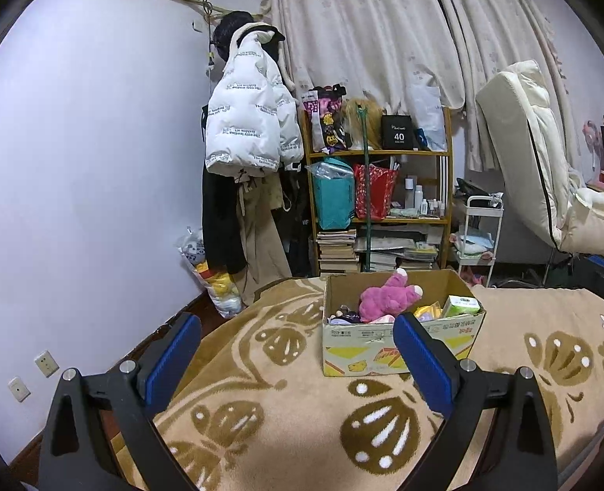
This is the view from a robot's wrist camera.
How far away from the viewer does the point at <321, 40> sit?
Options: 976 mm | 3930 mm | 1958 mm | 486 mm
-> 976 mm
Let me know whether the point at <358, 412> is farther from the camera than 120 mm.
Options: No | Yes
-> Yes
depth from camera for the point at <421, 66>
Options: 211 mm | 846 mm | 422 mm | 1696 mm
-> 846 mm
Tell me how far into the scene the point at <448, 102> sits, measured from the camera.
Options: 1585 mm | 913 mm | 526 mm
-> 913 mm
How far does the point at <143, 323> lie from the point of view of this shot?
Options: 237 mm | 464 mm | 908 mm
-> 908 mm
